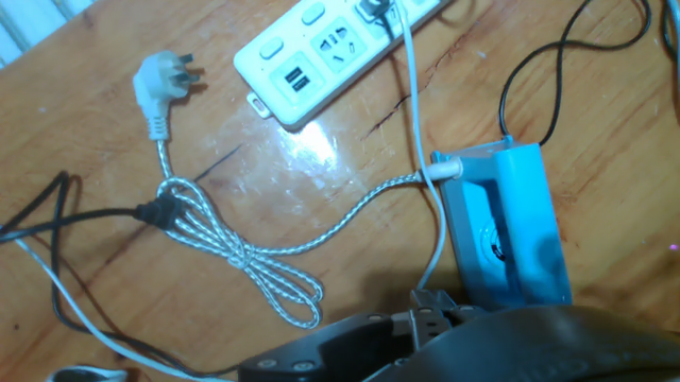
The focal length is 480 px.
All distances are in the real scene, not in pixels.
**Question:** need distance the spot at (377, 268) to the spot at (204, 99)
**Answer:** Approx. 8.0in.

**Question:** Please verify whether the lens is less than 40in from the spot at (336, 272).
**Answer:** Yes.

**Question:** what is distance of the spot at (232, 29) to the camera
**Answer:** Approx. 15.9in.

**Question:** Tell me the distance between the camera and the spot at (56, 30).
**Answer:** Approx. 15.6in.

**Question:** Depth of the spot at (377, 268) from the viewer?
**Answer:** Approx. 15.9in.

**Question:** How far is the spot at (232, 29) to the spot at (56, 30)?
**Answer:** Approx. 5.7in.

**Question:** Give me the range from the camera to the spot at (204, 99).
**Answer:** Approx. 15.8in.

**Question:** Is the spot at (56, 83) more distant from the camera than 7in?
**Answer:** Yes.

